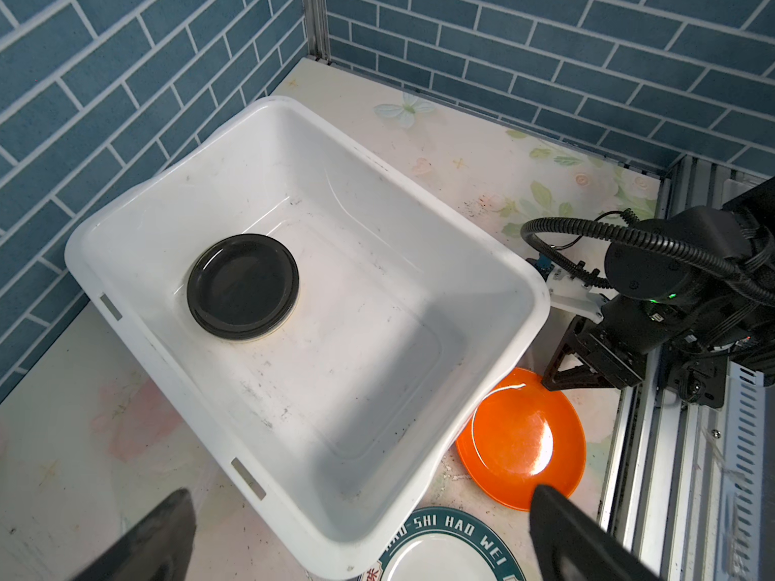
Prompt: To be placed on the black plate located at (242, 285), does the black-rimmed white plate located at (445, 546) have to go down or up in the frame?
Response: Up

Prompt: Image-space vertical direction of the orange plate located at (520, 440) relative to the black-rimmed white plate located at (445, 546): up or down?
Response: Up

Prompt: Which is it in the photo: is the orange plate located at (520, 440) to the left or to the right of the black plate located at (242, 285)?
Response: Right

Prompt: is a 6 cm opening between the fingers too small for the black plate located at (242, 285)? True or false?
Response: True

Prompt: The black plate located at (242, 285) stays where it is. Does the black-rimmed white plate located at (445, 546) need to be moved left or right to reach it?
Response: Left

